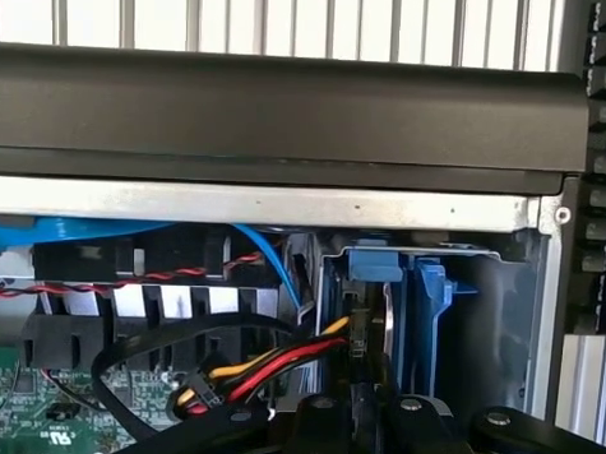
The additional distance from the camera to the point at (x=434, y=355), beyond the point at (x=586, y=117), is 0.046 m.
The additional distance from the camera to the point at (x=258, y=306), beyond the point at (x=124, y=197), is 0.079 m.
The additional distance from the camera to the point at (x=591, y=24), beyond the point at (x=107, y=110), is 0.149 m.
